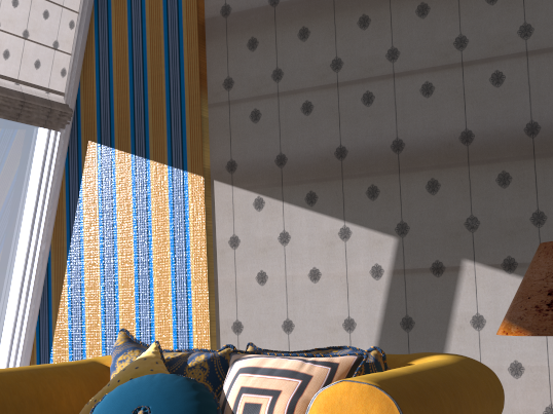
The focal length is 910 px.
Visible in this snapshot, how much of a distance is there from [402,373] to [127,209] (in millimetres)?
3052

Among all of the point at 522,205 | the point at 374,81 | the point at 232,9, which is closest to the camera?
the point at 522,205

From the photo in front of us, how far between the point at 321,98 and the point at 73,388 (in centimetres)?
218

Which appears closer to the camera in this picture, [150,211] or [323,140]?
[323,140]

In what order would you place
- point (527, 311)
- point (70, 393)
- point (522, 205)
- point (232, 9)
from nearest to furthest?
point (527, 311) → point (70, 393) → point (522, 205) → point (232, 9)

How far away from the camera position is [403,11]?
188 inches

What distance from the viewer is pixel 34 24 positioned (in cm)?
523

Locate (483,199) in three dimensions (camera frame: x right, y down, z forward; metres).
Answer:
(1.00, -0.03, 4.50)

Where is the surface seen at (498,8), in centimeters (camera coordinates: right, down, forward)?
(107, -96, 455)

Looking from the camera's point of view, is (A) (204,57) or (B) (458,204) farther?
(A) (204,57)

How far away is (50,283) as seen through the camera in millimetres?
5607

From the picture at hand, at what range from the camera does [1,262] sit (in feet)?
97.7

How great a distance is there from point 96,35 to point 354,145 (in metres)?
1.86

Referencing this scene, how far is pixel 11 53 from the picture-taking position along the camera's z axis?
5.11m

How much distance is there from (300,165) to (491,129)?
1.02 metres

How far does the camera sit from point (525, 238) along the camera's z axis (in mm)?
4403

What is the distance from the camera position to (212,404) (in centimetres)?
295

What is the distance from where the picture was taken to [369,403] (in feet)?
7.85

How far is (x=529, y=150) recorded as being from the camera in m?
4.43

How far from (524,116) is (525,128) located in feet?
0.19

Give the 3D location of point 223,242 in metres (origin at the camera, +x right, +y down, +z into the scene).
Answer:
(-0.30, 0.20, 5.12)

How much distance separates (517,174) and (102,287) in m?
2.49

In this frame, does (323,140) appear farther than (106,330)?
No
